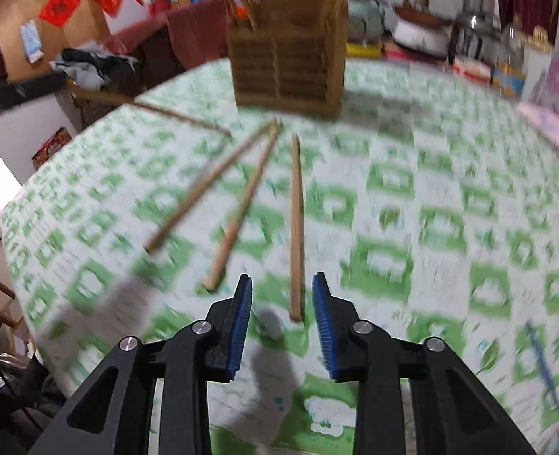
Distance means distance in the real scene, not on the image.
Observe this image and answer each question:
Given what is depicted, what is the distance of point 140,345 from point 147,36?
2.00 m

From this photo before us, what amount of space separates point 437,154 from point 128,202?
32.7 cm

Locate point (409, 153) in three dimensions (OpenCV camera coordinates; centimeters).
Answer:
(13.8, -7.7, 22.4)

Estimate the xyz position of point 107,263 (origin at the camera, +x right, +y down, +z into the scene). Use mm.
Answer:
(-137, 30, 159)

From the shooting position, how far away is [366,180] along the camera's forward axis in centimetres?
20.1

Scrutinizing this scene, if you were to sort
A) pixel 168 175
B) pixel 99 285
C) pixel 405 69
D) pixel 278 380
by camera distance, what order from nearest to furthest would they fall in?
pixel 278 380 → pixel 99 285 → pixel 168 175 → pixel 405 69

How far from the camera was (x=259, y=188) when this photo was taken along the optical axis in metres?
0.20

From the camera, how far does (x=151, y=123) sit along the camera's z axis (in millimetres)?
323

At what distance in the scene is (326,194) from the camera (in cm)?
19.5

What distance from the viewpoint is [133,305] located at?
0.14 metres

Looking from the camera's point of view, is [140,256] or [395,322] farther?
[140,256]

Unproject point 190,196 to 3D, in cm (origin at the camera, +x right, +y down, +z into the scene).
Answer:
(-7.7, -2.7, 20.1)

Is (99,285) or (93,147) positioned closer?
(99,285)

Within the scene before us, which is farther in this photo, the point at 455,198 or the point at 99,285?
the point at 455,198

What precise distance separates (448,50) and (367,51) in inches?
16.60

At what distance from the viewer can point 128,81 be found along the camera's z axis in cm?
146.1

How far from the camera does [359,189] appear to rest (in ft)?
0.64

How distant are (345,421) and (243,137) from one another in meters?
0.27

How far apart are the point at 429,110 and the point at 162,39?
1898mm

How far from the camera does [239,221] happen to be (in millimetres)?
181

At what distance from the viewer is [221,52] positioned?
66.99 inches

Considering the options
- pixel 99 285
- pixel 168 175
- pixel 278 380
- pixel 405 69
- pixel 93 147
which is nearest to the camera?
pixel 278 380

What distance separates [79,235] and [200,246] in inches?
5.46
